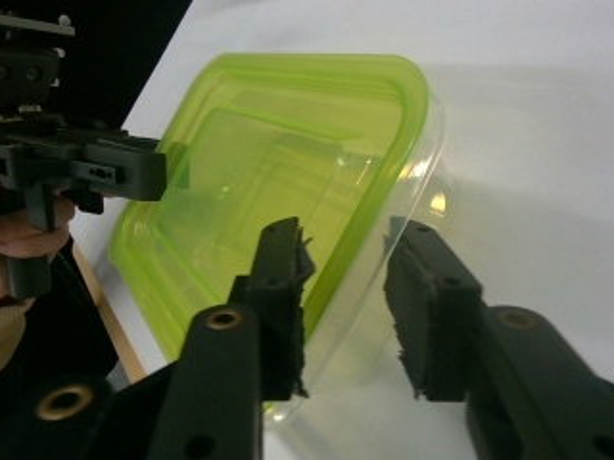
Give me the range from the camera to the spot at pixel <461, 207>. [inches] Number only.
5.5
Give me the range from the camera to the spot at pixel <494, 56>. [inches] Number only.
6.0
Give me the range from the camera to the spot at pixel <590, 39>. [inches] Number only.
5.1
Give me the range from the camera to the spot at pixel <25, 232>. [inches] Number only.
9.7
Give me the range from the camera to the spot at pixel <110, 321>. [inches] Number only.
11.6
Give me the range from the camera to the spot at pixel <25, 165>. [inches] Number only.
7.9
